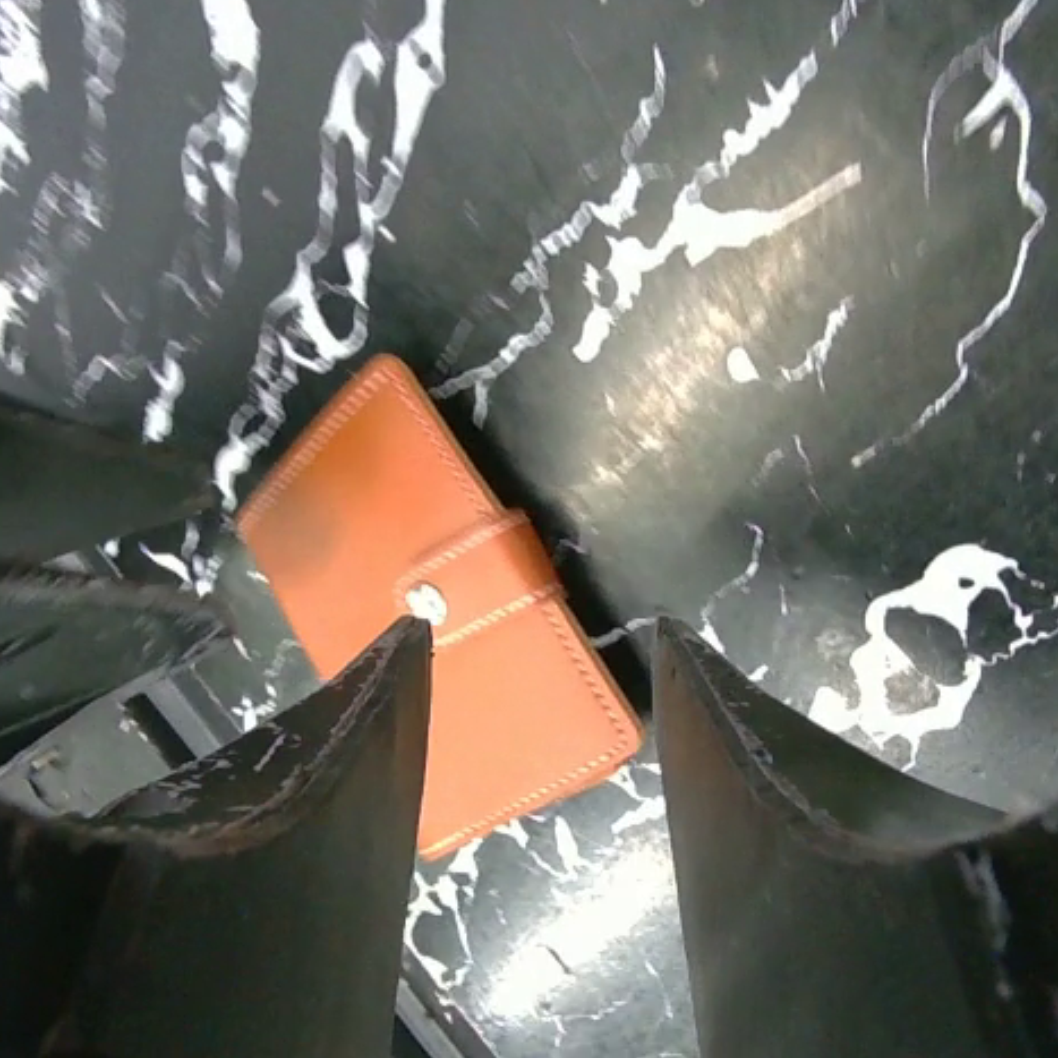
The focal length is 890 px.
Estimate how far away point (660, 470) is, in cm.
18.4
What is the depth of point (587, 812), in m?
0.215
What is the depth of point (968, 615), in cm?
15.8
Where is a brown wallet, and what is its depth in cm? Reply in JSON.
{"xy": [372, 526], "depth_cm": 21.1}
